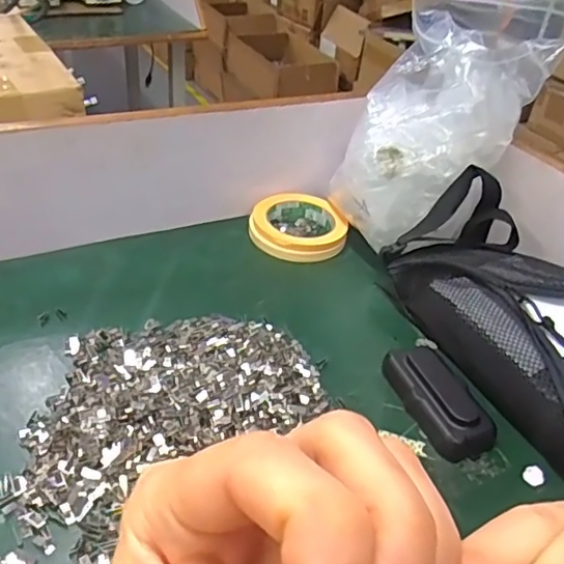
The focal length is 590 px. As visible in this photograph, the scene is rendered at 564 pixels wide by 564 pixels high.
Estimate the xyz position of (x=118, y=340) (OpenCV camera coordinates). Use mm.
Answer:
(-139, 50, 506)

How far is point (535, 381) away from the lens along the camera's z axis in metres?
0.442

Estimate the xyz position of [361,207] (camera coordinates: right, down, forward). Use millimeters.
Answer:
(82, -77, 617)

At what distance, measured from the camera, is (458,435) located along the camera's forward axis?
0.442 metres

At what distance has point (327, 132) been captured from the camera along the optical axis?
68.6 centimetres

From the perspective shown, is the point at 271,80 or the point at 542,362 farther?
the point at 271,80

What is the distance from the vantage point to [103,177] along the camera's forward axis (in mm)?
589

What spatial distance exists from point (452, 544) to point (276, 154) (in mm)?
596

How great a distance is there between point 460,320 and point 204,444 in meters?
0.240

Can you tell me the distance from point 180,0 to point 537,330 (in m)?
1.131

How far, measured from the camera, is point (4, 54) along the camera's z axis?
773 mm

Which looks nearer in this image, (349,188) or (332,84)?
(349,188)

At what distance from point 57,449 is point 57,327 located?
139mm

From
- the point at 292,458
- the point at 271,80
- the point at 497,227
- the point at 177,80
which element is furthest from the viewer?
the point at 271,80

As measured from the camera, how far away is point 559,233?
57.8 cm

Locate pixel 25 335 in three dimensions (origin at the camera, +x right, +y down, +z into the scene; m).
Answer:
(-0.219, 0.046, 0.507)

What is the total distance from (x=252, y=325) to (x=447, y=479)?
0.676ft

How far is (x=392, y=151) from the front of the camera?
0.574m

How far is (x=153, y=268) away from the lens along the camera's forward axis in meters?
0.603

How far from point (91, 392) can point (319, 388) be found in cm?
17.8

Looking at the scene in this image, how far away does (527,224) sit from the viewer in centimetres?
60.4

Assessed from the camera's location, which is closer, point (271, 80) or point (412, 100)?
point (412, 100)

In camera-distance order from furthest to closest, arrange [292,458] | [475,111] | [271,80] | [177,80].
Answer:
[271,80] > [177,80] > [475,111] > [292,458]
